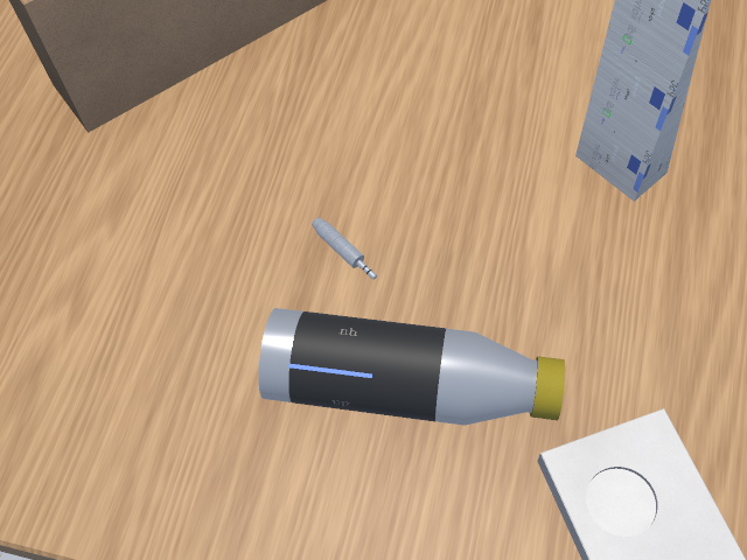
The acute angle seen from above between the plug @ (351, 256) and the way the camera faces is 38°.
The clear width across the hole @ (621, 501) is 3.3 centimetres.
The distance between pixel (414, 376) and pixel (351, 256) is 10.0 centimetres.
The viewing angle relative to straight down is 29°.
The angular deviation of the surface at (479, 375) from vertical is 64°.
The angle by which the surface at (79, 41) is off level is 90°.
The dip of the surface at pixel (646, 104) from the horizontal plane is 90°.
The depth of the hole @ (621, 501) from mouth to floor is 0.3 centimetres.
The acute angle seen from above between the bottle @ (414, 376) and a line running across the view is 9°.
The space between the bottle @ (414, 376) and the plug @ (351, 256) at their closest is 3.9 centimetres.
